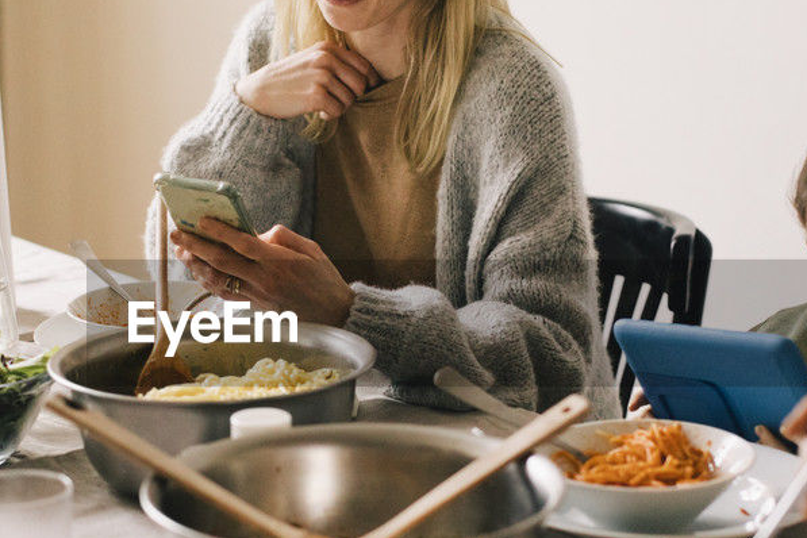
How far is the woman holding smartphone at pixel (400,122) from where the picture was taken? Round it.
~2.6 m
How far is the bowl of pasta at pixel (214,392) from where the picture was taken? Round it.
~1.9 m
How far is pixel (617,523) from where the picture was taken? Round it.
~1.8 m
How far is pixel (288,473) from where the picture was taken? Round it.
~1.7 m
